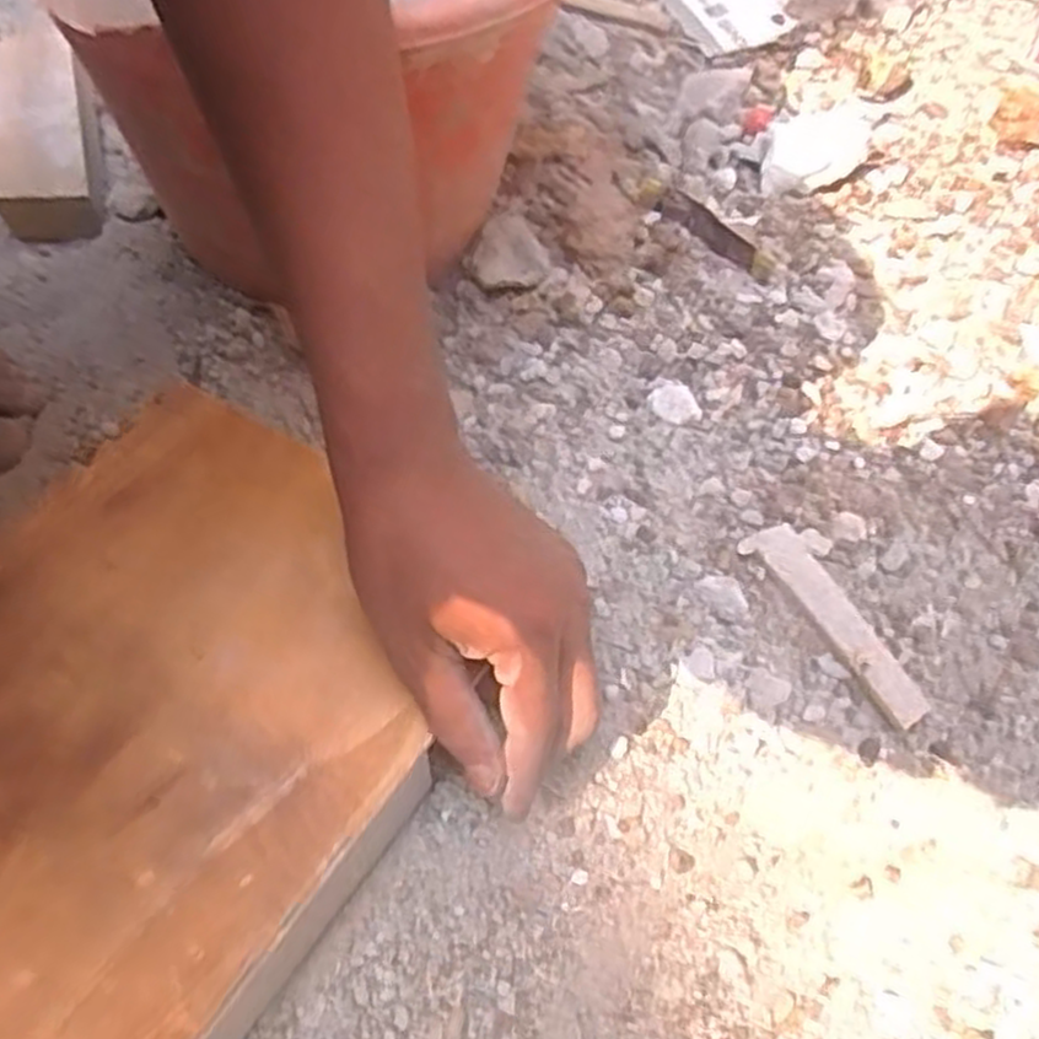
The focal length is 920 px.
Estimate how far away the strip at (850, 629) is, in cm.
43.2
